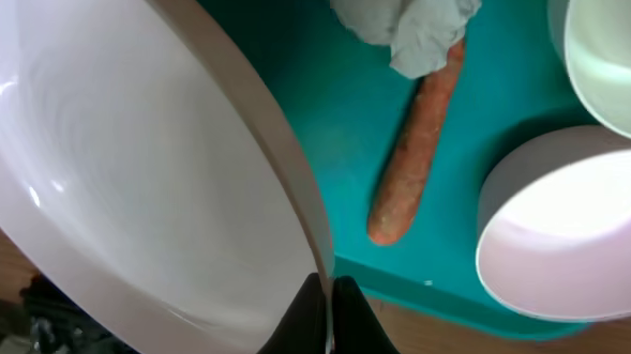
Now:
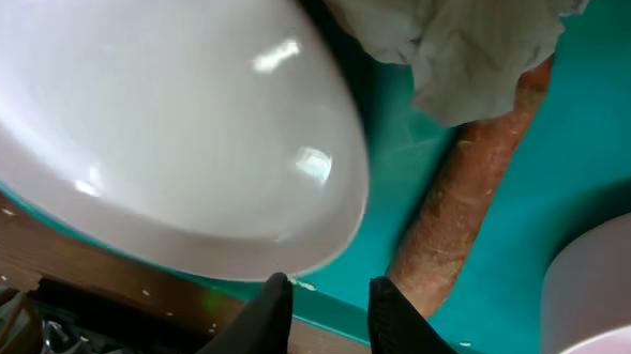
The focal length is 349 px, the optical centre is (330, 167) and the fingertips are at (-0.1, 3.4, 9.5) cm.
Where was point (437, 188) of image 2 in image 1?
[404, 131]
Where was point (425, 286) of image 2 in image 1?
[399, 206]
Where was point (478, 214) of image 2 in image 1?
[431, 146]
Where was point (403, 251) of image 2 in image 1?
[382, 185]
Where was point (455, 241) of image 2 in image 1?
[418, 167]
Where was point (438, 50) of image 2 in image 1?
[404, 32]
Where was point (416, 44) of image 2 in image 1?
[390, 31]
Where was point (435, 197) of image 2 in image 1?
[403, 137]
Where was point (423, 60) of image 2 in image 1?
[394, 37]
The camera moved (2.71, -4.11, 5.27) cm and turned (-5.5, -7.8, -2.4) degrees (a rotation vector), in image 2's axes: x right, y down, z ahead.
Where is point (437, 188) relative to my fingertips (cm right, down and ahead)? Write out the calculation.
In image 1: (404, 131)
Lens distortion: small
With the camera's turn undone = (404, 131) rotated by (5.5, 7.8, 2.4) degrees = (459, 99)
Disparity in y = 99 − 188 = -89 px
Pixels from centre = 99 − 167 = -68 px
Depth = (focal length × move down − pixels from centre × move ahead) ÷ disparity = (349 × (-4.11) − (-68) × 5.27) ÷ (-89) = (-1434.39 − (-358.36)) ÷ (-89) = -1076.03 ÷ (-89) = 12.1 cm
Right of the camera = (x − centre x) × depth ÷ focal length = (437 − 330) × 12.1 ÷ 349 = 3.7 cm
Down from the camera = (y − centre y) × depth ÷ focal length = (188 − 167) × 12.1 ÷ 349 = 0.7 cm
Offset = (right, down, depth) − fingertips = (3.7, 0.7, 12.1) − (-0.1, 3.4, 9.5) = (3.8, -2.7, 2.6) cm
Would the fingertips close on that exact spot? no
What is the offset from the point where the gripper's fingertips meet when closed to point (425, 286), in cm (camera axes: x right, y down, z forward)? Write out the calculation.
In image 1: (399, 206)
Lens distortion: small
With the camera's turn undone = (399, 206) rotated by (5.5, 7.8, 2.4) degrees = (448, 177)
Disparity in y = 177 − 286 = -109 px
Pixels from centre = 177 − 167 = 10 px
Depth = (focal length × move down − pixels from centre × move ahead) ÷ disparity = (349 × (-4.11) − 10 × 5.27) ÷ (-109) = (-1434.39 − 52.7) ÷ (-109) = -1487.09 ÷ (-109) = 13.6 cm
Right of the camera = (x − centre x) × depth ÷ focal length = (425 − 330) × 13.6 ÷ 349 = 3.7 cm
Down from the camera = (y − centre y) × depth ÷ focal length = (286 − 167) × 13.6 ÷ 349 = 4.6 cm
Offset = (right, down, depth) − fingertips = (3.7, 4.6, 13.6) − (-0.1, 3.4, 9.5) = (3.8, 1.2, 4.1) cm
Would the fingertips close on that exact spot? no
